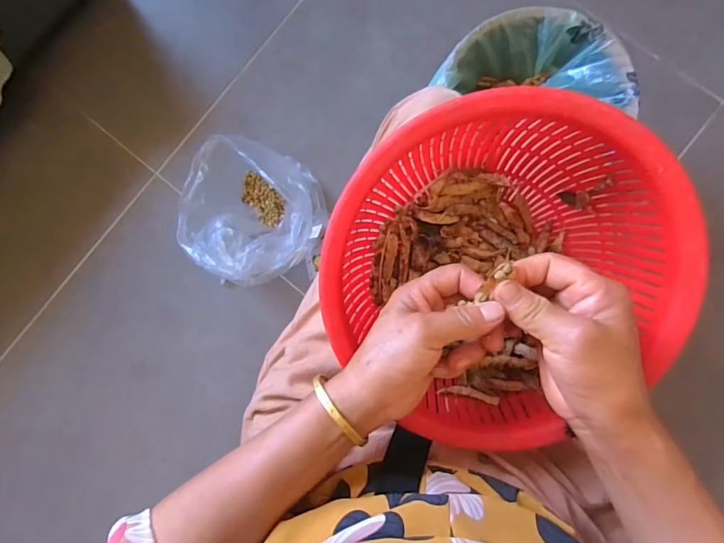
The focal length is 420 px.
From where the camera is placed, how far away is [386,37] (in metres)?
0.831

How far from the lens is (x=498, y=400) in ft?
1.189

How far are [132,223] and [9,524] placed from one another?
0.605 m

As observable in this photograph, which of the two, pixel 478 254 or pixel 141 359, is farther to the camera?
pixel 141 359

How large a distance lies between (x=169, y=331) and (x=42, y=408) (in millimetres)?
289

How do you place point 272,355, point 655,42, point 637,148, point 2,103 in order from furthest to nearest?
point 655,42 → point 2,103 → point 272,355 → point 637,148

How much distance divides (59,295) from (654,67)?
1.243 meters

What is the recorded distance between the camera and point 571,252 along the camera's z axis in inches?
15.00

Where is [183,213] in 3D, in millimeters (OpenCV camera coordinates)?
(-309, -99, 701)

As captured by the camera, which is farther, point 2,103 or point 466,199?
point 2,103

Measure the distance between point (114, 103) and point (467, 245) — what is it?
80.4cm

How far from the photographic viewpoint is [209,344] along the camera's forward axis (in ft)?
2.576

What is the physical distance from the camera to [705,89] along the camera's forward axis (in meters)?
0.855

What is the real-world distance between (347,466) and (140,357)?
0.640 meters

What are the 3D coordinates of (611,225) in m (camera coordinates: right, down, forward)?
(0.198, -0.036, 0.352)

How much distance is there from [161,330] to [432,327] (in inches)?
27.23

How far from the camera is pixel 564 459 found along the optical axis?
37.2 centimetres

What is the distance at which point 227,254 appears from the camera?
2.065ft

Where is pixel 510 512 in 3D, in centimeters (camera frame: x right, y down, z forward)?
(10.0, 16.5, 29.2)

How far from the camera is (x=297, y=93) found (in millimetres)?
842

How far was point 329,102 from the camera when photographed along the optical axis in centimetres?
85.6

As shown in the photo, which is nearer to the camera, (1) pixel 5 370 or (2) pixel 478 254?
(2) pixel 478 254

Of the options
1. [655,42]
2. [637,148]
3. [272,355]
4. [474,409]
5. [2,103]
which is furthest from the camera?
[655,42]
